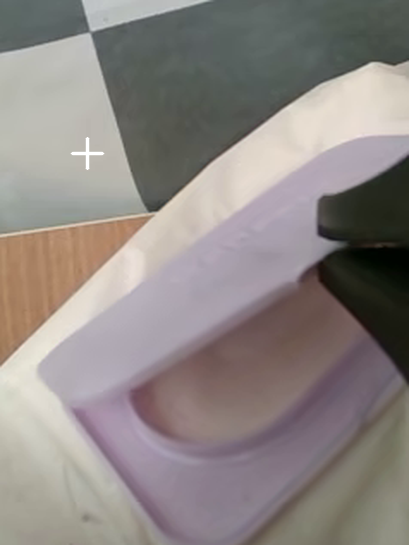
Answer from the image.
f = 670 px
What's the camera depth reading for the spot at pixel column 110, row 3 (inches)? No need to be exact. 8
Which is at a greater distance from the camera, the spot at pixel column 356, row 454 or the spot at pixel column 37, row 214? spot at pixel column 37, row 214
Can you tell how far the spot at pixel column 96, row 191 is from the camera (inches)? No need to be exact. 10
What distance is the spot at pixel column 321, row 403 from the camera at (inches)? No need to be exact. 6
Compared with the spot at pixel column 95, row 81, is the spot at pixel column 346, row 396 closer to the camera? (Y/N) Y
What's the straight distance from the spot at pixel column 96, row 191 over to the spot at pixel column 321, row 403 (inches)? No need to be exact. 6
